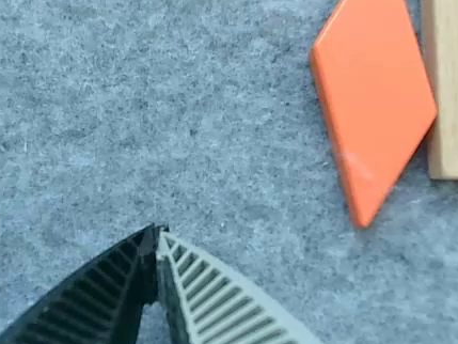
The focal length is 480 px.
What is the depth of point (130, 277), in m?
0.109
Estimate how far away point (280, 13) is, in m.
0.132
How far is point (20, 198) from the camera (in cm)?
13.6
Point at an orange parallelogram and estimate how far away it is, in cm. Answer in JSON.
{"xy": [374, 81], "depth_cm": 12.0}
